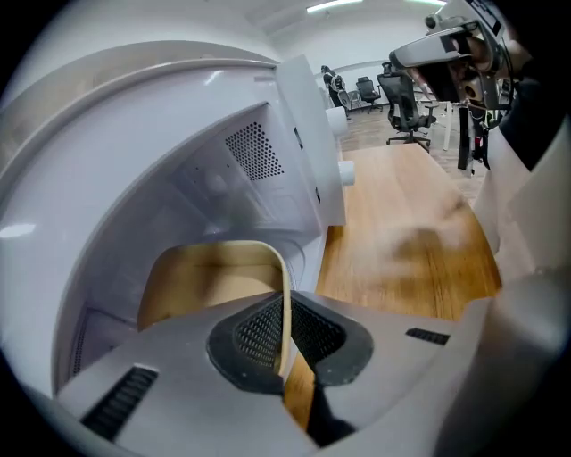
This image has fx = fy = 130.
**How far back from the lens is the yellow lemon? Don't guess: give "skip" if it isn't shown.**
skip

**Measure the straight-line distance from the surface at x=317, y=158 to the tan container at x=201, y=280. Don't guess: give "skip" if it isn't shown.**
202 mm

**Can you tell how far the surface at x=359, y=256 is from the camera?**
195 mm

